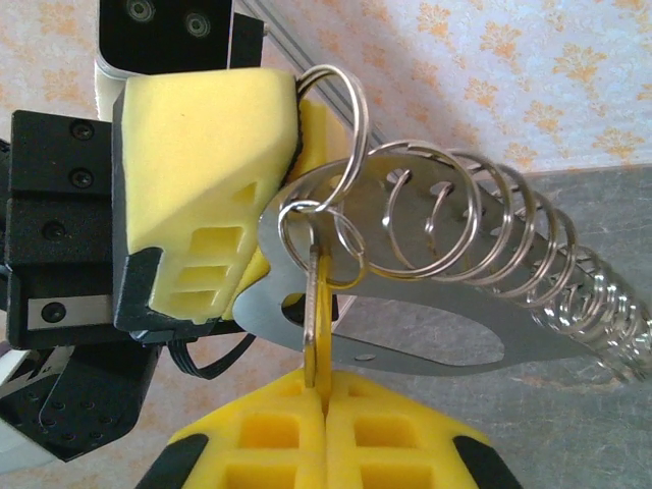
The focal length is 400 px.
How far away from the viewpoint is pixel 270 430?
0.072m

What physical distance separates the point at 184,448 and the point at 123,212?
43 millimetres

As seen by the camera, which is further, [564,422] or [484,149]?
[484,149]

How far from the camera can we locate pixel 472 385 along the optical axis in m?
0.466

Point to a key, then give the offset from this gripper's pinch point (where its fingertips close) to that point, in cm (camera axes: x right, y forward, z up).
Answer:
[319, 306], offset (-0.2, -1.5, 2.2)

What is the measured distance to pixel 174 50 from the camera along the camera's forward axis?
0.444 ft

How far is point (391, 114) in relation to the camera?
75.7 cm

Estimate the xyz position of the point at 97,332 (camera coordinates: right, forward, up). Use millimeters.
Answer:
(-71, 121, -28)

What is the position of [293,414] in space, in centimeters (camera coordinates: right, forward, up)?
(-0.6, 7.1, -3.1)

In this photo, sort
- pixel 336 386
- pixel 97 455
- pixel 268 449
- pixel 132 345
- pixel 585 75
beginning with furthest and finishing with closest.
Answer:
1. pixel 97 455
2. pixel 585 75
3. pixel 132 345
4. pixel 336 386
5. pixel 268 449

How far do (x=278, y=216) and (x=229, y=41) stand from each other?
0.335 ft

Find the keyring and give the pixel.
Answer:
[479, 245]

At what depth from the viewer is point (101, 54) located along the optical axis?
124 millimetres

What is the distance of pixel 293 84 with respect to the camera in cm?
6.5

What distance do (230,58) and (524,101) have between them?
0.514 meters

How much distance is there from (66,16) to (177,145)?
2.361 ft

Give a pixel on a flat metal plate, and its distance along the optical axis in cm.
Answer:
(428, 341), 55.9 cm

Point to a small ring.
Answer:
(310, 228)

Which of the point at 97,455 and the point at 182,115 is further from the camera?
the point at 97,455

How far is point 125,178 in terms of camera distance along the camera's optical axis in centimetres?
7.1

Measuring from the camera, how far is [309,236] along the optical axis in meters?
0.079
